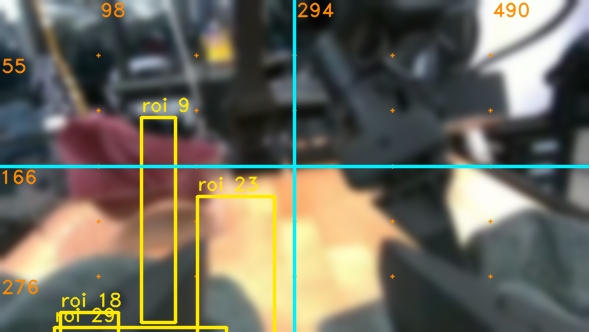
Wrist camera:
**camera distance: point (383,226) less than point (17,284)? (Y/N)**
N

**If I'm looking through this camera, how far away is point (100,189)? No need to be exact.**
Around 49 centimeters

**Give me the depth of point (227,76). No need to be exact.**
Around 125 centimeters

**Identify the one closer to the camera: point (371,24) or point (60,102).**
Point (371,24)

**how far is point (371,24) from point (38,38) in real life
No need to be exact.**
Around 394 centimeters

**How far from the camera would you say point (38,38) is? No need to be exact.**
Around 336 centimeters

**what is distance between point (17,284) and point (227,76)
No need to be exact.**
Around 100 centimeters

